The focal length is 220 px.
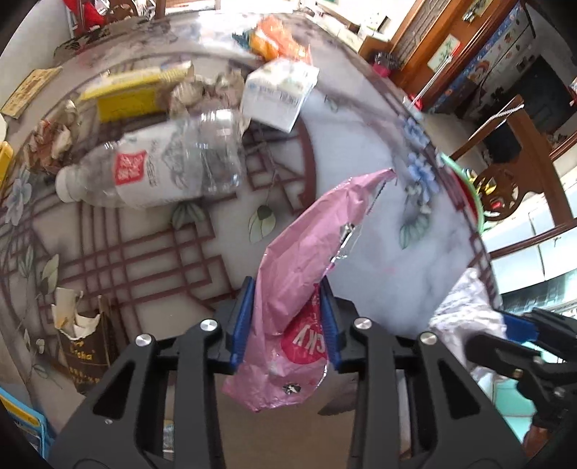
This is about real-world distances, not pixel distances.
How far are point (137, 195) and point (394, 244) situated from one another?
0.220m

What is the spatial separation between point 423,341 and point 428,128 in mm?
2383

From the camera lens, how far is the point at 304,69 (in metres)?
0.199

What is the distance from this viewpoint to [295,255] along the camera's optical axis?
0.352 feet

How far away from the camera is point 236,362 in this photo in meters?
0.068

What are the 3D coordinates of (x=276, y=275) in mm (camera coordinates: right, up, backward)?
(-6, -20, -109)

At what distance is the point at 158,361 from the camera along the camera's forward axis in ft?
0.202

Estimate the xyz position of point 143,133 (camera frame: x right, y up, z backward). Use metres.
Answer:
(-0.101, 0.069, -0.119)

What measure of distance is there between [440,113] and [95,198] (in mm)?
3091

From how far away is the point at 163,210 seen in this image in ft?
0.520

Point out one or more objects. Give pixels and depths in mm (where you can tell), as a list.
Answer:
- yellow box (125,93): 145 mm
- torn brown carton (85,347)
- clear plastic bottle (154,173)
- orange wrapper (273,38): 207 mm
- white milk carton (277,93): 157 mm
- pink foil wrapper (306,245): 105 mm

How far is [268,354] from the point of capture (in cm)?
10.1

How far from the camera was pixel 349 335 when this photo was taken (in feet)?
0.249

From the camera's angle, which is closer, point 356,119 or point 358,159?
point 358,159

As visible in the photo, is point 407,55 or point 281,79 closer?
point 281,79

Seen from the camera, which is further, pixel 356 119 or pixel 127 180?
pixel 356 119

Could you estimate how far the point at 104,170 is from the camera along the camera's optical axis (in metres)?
0.107
